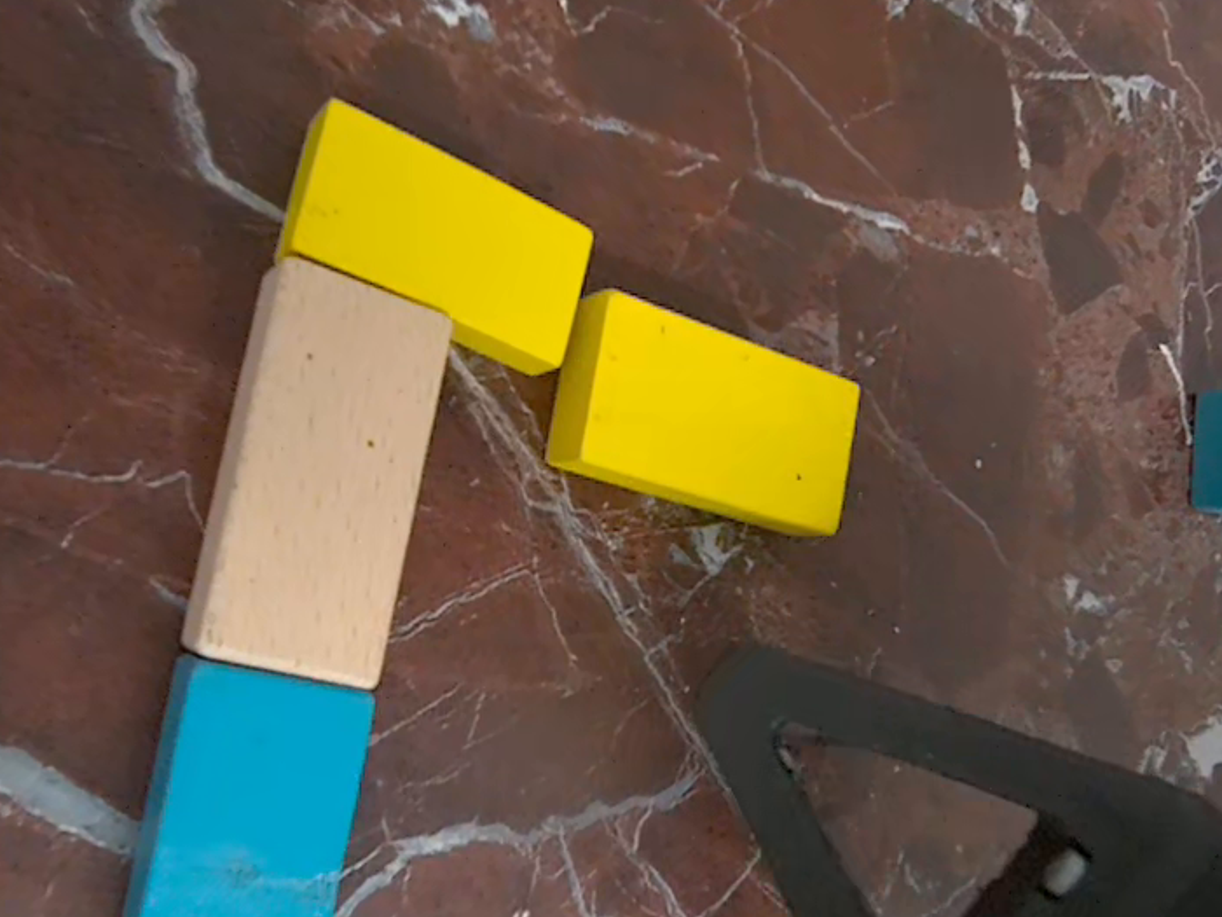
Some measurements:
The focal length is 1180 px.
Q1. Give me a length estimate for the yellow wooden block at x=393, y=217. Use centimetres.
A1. around 5.0 centimeters

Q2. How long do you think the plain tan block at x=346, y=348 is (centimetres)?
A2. around 5.9 centimeters

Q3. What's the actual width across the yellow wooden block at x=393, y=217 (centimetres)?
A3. around 2.4 centimeters

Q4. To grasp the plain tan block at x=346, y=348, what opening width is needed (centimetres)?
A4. around 3.0 centimeters

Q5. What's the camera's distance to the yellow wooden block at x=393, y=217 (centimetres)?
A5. around 19.3 centimeters

